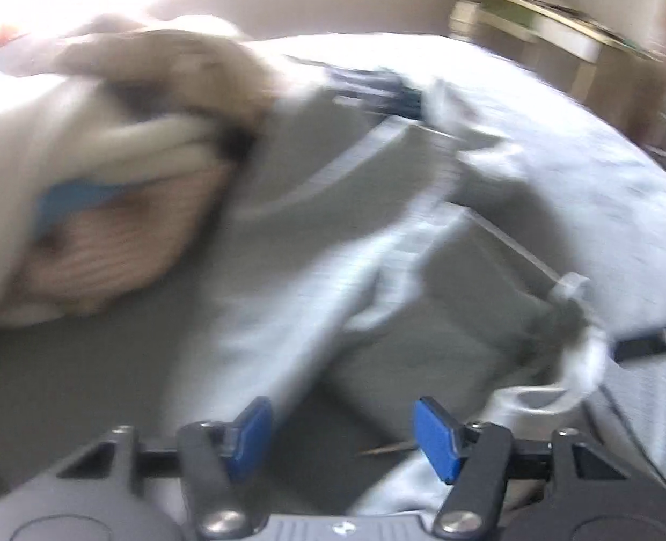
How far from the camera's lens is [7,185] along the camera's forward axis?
245 millimetres

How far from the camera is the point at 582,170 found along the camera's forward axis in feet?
1.715

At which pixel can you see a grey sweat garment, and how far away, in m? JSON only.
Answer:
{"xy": [285, 314], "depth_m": 0.280}

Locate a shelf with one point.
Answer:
(554, 25)

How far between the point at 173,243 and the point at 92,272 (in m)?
0.075

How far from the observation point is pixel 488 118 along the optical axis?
0.594 meters

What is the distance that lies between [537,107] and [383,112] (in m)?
0.444

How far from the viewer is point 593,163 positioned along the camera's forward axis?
550 mm

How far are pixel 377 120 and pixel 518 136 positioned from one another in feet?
0.975

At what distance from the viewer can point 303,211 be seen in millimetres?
343

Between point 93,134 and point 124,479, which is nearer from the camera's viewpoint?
point 124,479

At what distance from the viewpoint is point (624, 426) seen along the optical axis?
0.258m

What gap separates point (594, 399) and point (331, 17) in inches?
69.81

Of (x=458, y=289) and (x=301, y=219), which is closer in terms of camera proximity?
(x=458, y=289)

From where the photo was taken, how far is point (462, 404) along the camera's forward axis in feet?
0.851

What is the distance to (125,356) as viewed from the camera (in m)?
0.273

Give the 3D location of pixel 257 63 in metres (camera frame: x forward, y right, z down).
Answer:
(0.362, -0.076, -0.210)

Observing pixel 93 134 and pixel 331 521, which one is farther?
pixel 93 134

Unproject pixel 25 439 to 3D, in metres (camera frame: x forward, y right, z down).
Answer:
(0.216, -0.234, 0.118)
